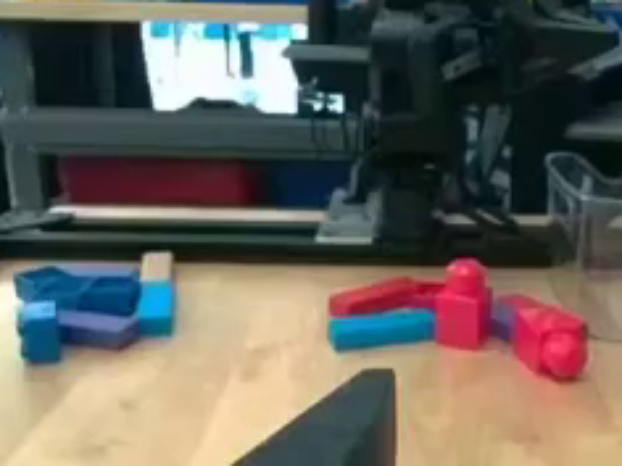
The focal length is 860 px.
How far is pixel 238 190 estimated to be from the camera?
2.488 metres

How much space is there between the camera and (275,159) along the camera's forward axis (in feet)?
7.942

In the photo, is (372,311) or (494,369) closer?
(494,369)

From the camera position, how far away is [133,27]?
272.1 cm

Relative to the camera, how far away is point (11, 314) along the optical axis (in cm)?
67.1

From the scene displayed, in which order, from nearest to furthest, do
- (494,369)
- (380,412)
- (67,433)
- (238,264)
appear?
(380,412) < (67,433) < (494,369) < (238,264)

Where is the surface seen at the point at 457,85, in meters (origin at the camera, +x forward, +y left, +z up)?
(0.597, -0.104, 0.104)

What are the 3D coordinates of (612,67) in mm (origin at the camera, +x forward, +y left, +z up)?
(1225, -449, 249)

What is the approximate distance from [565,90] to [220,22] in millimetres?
1401

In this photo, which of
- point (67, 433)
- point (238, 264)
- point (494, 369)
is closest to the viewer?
point (67, 433)

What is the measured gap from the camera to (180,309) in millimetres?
671

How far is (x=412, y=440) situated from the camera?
1.533ft

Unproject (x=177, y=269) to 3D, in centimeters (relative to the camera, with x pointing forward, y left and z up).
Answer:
(75.9, 10.9, -3.2)

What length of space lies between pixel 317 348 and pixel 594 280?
0.665 ft

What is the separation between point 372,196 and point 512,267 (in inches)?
7.12

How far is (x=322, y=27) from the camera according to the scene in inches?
49.48

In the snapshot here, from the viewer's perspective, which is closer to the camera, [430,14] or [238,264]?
[430,14]

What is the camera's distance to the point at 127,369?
57.3 cm

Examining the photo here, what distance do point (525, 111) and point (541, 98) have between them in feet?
0.114

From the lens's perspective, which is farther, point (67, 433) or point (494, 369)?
point (494, 369)

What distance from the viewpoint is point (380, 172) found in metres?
0.754

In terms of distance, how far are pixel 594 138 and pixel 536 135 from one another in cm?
7.7

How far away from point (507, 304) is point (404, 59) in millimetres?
196
